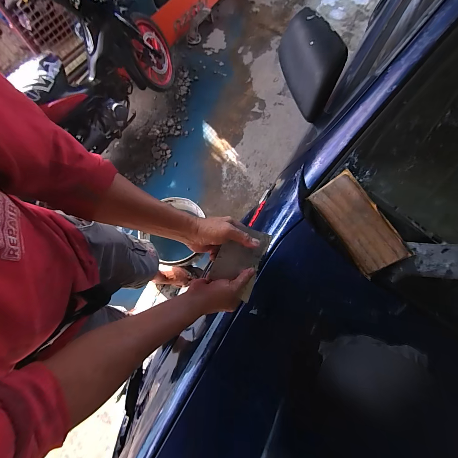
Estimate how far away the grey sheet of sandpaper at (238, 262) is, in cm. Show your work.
Endpoints: (268, 234), (242, 301)
Physical span: about 14.3 cm
Span in the image = sqrt((268 - 242)^2 + (301 - 234)^2) = 72 px
Focal length: about 240 px
Distance from the camera = focal length * physical span / span in the image = 240 * 14.3 / 72 = 47.7 cm
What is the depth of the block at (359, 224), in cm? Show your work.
Endpoints: (328, 182), (389, 265)
Physical span: about 23.9 cm
Span in the image = sqrt((389 - 328)^2 + (265 - 182)^2) = 103 px
Distance from the camera = focal length * physical span / span in the image = 240 * 23.9 / 103 = 55.7 cm
